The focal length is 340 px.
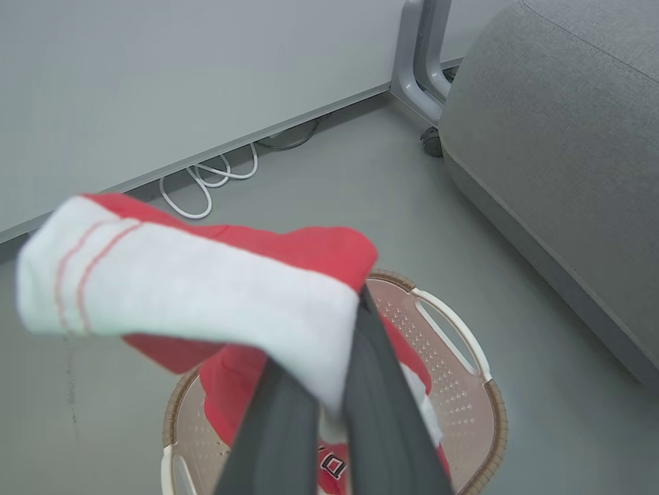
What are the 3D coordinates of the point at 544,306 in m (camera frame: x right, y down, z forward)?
(0.343, 0.094, 0.523)

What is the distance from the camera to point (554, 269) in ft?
1.471

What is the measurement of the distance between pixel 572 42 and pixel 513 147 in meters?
0.126

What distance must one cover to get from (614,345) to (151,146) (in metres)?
0.725

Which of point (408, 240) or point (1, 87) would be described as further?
point (408, 240)

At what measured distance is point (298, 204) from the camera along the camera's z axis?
0.635 m

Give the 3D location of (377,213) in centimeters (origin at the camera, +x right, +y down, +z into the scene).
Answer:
(8.9, -6.4, 62.3)

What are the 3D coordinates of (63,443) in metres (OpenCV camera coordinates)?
(-0.346, 0.255, 0.433)

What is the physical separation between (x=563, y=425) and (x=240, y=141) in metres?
0.673

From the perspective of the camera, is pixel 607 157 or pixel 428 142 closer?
pixel 607 157

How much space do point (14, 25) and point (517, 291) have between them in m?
0.747

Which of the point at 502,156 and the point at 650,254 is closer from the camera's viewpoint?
the point at 650,254

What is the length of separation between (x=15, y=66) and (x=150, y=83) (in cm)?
14.8

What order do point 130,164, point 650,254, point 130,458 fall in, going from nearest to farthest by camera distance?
point 650,254
point 130,458
point 130,164

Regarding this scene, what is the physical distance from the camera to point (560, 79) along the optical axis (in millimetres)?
342

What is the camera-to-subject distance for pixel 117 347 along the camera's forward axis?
498 millimetres

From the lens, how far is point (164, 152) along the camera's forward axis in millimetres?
555

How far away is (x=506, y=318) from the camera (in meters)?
0.516

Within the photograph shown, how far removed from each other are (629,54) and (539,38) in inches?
3.67

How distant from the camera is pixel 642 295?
1.118 ft

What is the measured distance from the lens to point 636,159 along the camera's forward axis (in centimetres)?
30.2

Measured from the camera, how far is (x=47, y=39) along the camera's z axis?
0.367 metres

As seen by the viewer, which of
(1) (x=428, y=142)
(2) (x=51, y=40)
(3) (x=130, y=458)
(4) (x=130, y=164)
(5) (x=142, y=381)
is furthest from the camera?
(1) (x=428, y=142)
